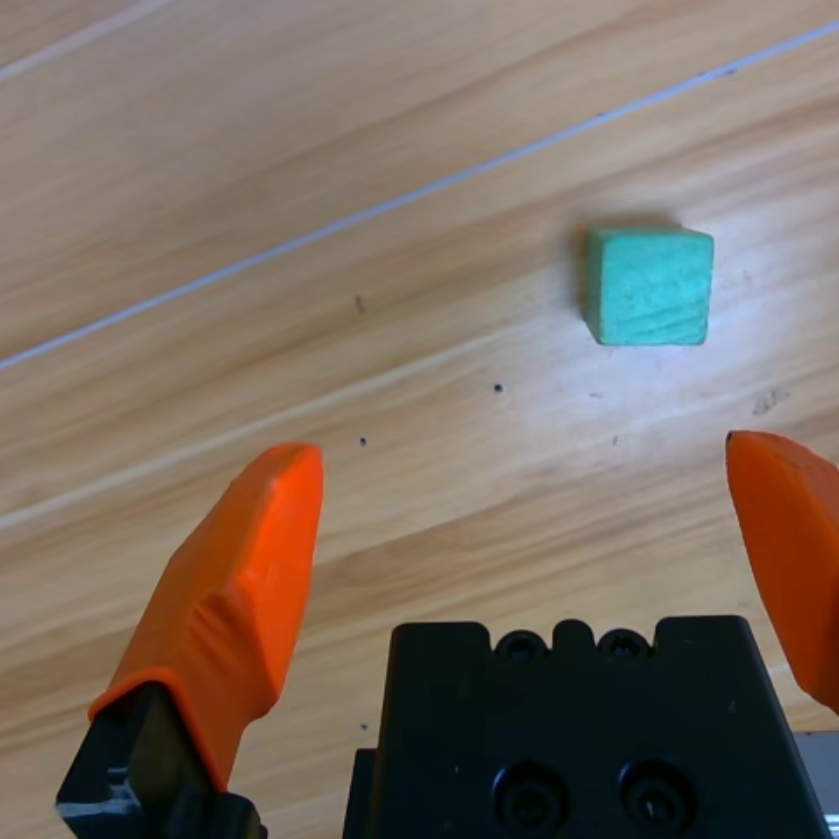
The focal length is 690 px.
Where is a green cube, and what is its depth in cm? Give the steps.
Location: (649, 284)
Edge pixels: (646, 228), (646, 345)
Span in the image = 345 - 228 = 117 px
Real span ≈ 4.2 cm
Depth = focal length * real span / span in the image = 690 * 4.2 / 117 = 24.8 cm
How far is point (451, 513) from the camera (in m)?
0.329
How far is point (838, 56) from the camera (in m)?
0.260
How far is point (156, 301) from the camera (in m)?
0.296
